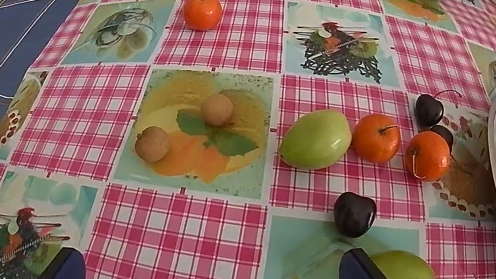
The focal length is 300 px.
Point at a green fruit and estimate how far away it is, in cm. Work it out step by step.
Pixel: (315, 139)
Edge pixels: (305, 114), (323, 168)
Apparent size = sqrt((323 - 305)**2 + (168 - 114)**2) = 57 px
Actual size ~ 3.8 cm
Depth = focal length * actual size / apparent size = 300 * 3.8 / 57 = 20.0 cm
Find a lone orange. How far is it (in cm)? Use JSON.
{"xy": [202, 11], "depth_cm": 26.9}
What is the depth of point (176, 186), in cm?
21.7
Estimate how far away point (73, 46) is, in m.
0.32
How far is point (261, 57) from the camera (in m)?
0.27
